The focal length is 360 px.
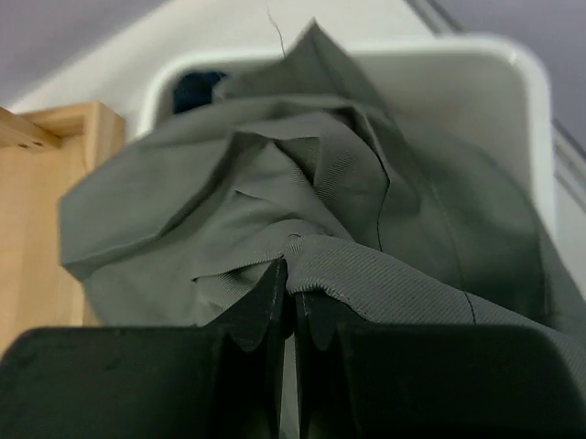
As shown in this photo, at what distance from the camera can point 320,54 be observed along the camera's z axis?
0.775 ft

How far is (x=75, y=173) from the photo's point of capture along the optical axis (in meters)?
0.465

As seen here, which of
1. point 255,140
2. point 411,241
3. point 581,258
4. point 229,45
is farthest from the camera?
point 229,45

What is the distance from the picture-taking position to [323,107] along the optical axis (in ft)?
0.742

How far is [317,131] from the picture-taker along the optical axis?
0.202m

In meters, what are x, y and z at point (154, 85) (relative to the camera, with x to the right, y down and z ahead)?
(-0.103, -0.100, 0.270)

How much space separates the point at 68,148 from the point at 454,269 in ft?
1.598

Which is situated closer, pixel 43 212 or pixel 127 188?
pixel 127 188

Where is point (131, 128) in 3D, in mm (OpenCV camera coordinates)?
(-208, -117, 466)

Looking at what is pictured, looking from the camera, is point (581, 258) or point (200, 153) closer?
point (200, 153)

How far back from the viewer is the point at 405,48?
228 mm

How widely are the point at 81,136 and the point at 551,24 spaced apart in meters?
0.574

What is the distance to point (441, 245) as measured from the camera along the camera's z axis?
0.241 meters

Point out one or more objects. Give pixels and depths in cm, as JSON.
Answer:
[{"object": "skirt", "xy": [366, 210], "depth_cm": 22.9}]

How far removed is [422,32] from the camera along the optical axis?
41.4cm

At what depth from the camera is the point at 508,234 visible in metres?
0.225

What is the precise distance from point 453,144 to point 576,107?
0.216 metres

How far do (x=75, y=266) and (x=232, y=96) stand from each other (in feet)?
0.483
